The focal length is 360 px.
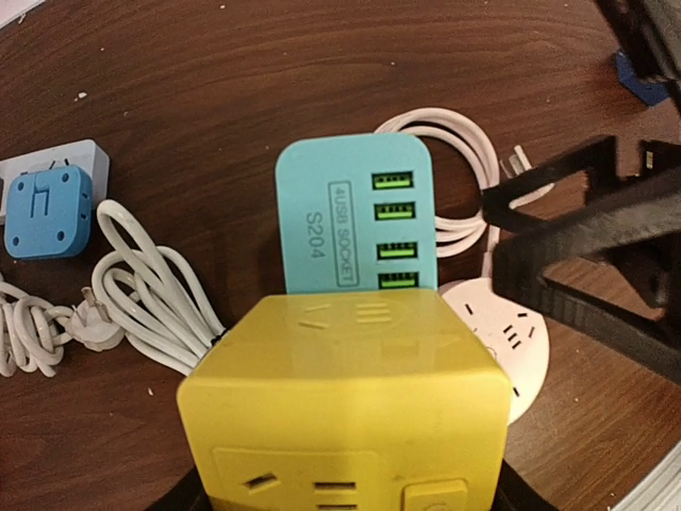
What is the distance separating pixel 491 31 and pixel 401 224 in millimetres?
291

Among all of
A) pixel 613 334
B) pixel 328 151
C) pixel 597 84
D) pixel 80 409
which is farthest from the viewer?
pixel 597 84

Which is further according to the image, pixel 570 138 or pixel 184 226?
pixel 570 138

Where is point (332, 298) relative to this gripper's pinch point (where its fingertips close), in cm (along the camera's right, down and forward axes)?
(-0.6, -4.3, 1.3)

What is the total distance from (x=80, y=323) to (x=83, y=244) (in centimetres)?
4.8

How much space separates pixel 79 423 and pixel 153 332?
109 mm

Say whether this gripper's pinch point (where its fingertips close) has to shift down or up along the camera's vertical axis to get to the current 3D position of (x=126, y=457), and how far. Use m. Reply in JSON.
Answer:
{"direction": "down", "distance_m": 0.080}

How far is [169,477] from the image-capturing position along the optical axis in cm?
19.6

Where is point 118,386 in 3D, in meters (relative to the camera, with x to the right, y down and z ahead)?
(-0.155, 0.081, 0.198)

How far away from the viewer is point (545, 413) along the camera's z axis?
0.24 meters

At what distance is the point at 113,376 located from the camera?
0.20 metres

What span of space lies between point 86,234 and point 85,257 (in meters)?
0.04

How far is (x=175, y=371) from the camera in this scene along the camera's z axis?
0.20 m

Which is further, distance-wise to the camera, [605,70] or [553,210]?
[605,70]

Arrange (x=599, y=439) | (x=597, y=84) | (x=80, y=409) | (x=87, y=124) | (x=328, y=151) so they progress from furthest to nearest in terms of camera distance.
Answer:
(x=597, y=84), (x=599, y=439), (x=87, y=124), (x=80, y=409), (x=328, y=151)

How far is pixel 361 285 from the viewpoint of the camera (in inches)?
4.50

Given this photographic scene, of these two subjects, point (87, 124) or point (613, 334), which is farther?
point (87, 124)

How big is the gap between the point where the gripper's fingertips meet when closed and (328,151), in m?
0.09

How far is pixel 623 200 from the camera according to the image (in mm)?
73

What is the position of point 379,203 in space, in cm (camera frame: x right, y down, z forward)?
(0.9, -1.9, 10.8)

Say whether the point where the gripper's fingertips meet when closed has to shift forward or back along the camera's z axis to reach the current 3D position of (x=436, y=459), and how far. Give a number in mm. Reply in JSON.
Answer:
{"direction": "back", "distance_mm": 37}

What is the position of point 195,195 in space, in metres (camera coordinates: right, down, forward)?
(-0.102, -0.047, 0.219)

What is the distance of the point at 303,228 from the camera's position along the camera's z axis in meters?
0.11

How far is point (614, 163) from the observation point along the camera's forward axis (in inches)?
5.42

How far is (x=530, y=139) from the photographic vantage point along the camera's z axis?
262 mm

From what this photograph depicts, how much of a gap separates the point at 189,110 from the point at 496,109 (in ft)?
0.79

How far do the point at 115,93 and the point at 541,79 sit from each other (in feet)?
1.22
